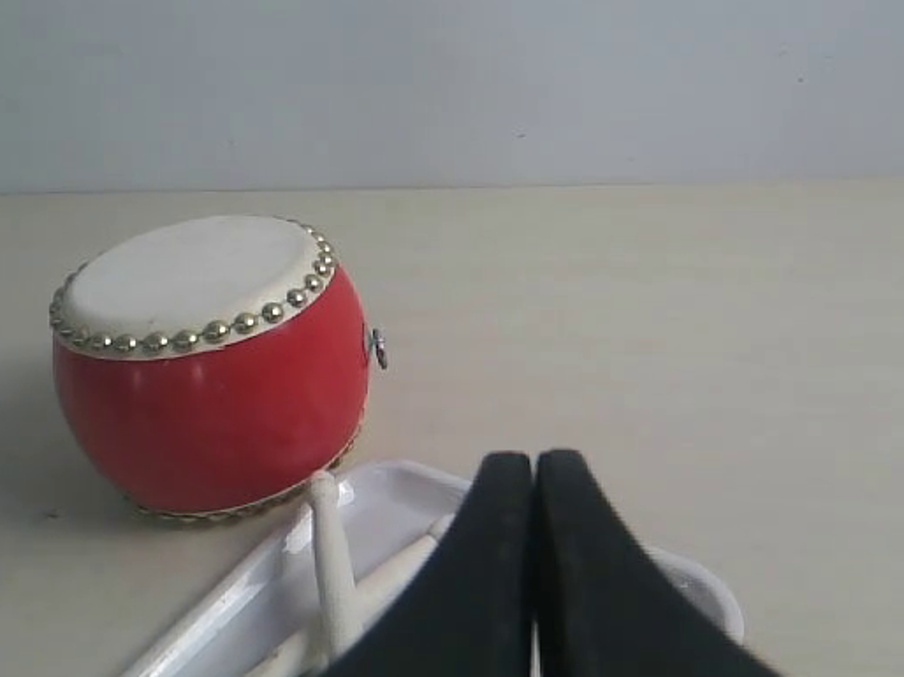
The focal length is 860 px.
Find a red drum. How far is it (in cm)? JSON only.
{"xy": [208, 363], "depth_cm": 35.4}
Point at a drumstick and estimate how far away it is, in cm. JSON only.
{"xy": [329, 565], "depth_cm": 33.6}
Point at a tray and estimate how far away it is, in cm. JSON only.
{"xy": [176, 660], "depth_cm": 32.6}
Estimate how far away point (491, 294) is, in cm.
57.1
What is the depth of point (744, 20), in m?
0.621
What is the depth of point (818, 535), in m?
0.365
